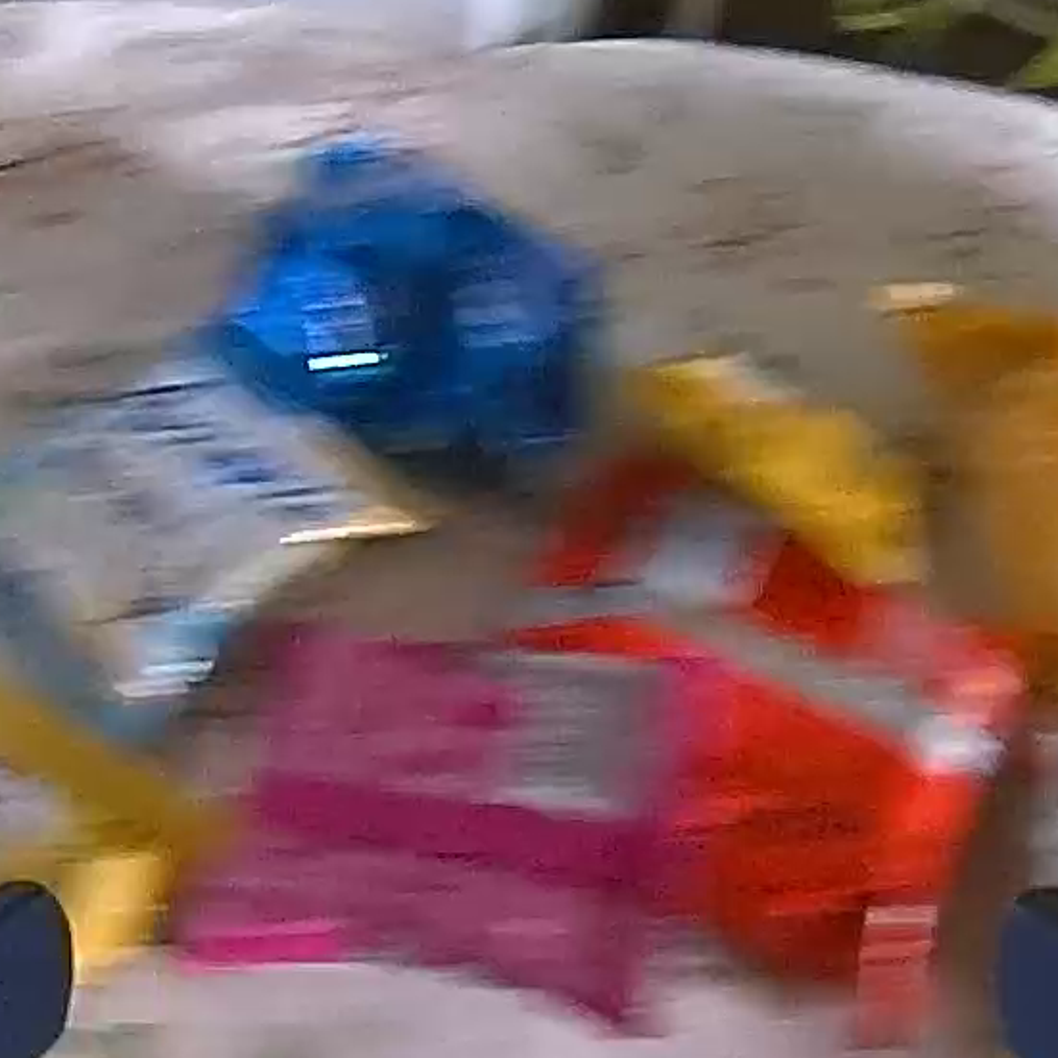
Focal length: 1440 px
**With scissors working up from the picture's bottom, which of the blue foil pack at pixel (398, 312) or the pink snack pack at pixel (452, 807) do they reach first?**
The pink snack pack

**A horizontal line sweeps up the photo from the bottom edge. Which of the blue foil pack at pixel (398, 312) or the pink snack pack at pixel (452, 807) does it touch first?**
The pink snack pack

